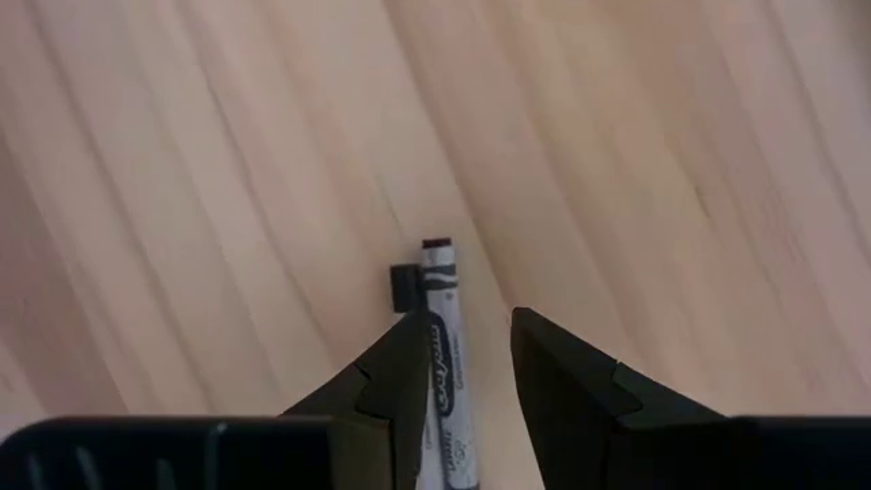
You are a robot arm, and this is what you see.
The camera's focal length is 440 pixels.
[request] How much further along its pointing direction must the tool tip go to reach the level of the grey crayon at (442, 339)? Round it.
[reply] ~1 centimetre
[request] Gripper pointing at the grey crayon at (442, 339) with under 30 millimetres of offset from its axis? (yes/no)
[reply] yes
